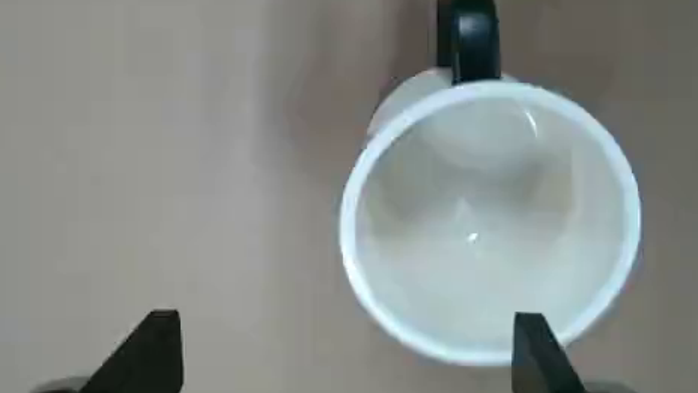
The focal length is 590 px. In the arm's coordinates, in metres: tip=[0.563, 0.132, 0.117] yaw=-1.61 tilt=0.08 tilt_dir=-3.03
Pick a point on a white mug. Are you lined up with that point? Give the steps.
White mug: pixel (491, 199)
Going straight down, the gripper lands at: (355, 279)
Offset right in the image ≈ 0.056 m
Offset up in the image ≈ 0.001 m
Image right, in the arm's axes = (cos(yaw), sin(yaw)) = (cos(-1.61), sin(-1.61)) = (-0.039, -0.999)
Image up, in the arm's axes = (-sin(yaw), cos(yaw)) = (0.999, -0.039)
Move = offset right × image right + offset up × image up = 0.056 × (-0.039, -0.999) + 0.001 × (0.999, -0.039) = (-0.001, -0.056) m
Target = tip + move = (0.563, 0.132) + (-0.001, -0.056) = (0.562, 0.076) m
Length of the move = √((-0.001)² + (-0.056)²) = 0.056 m
Lined up (within 0.02 m)? 0.056 ≥ 0.02, so no
